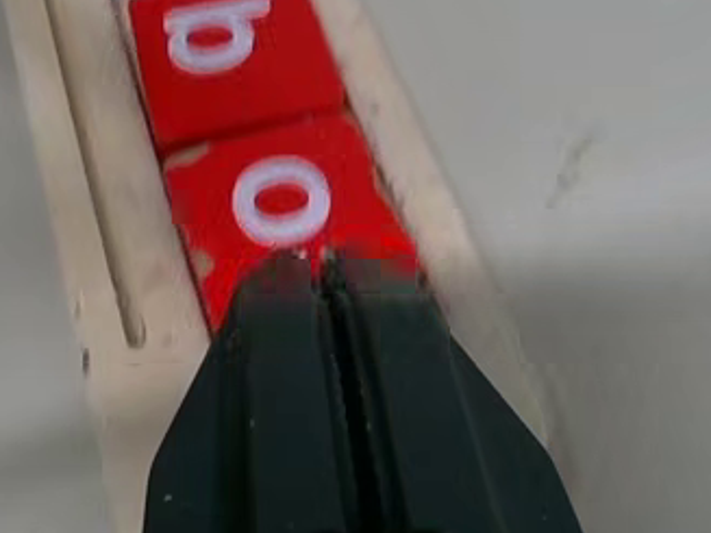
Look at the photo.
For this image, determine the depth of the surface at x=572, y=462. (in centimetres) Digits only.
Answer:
12.4
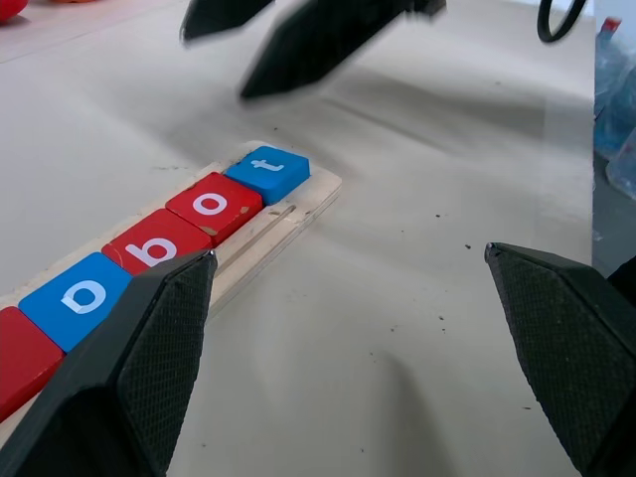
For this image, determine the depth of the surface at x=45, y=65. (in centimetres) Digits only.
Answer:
27.8
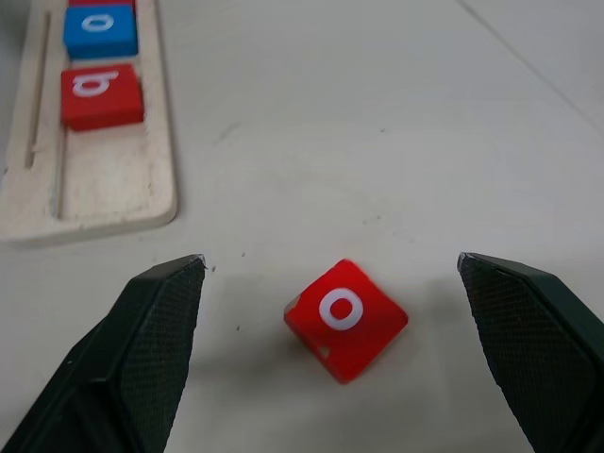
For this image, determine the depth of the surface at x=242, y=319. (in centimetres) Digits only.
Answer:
11.9
